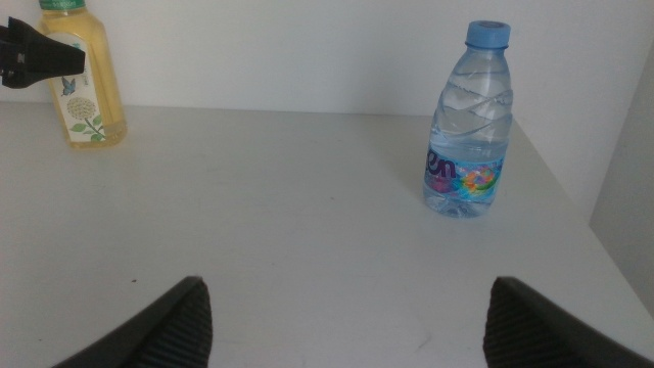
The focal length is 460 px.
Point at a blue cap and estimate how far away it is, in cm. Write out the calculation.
Location: (488, 32)
Edges: (468, 32), (508, 37)
Size in the image = √((508 - 468)² + (37 - 32)²) = 40 px
Real size ≈ 3.0 cm
Distance from the camera = focal length × real size / size in the image = 460 × 3.0 / 40 = 34.5 cm
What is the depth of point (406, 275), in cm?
36.7
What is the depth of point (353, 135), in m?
0.58
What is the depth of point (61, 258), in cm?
37.5
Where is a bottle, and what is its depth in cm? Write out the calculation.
Location: (473, 118)
Edges: (454, 217), (491, 22)
Size in the image = √((491 - 454)² + (217 - 22)²) = 198 px
Real size ≈ 16.9 cm
Distance from the camera = focal length × real size / size in the image = 460 × 16.9 / 198 = 39.3 cm
